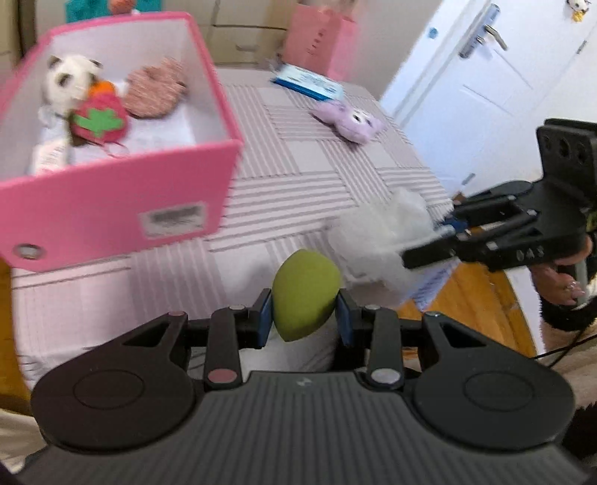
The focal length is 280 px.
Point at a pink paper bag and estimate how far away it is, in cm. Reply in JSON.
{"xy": [322, 37], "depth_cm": 76.0}
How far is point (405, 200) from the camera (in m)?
0.204
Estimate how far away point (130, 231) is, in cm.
17.9
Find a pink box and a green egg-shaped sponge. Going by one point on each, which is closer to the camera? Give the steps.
Pink box: pixel (162, 194), depth ≈ 16.4 cm
Green egg-shaped sponge: pixel (308, 282), depth ≈ 13.8 cm
Depths: 13.8 < 16.4
Answer: green egg-shaped sponge
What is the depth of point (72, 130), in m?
0.216
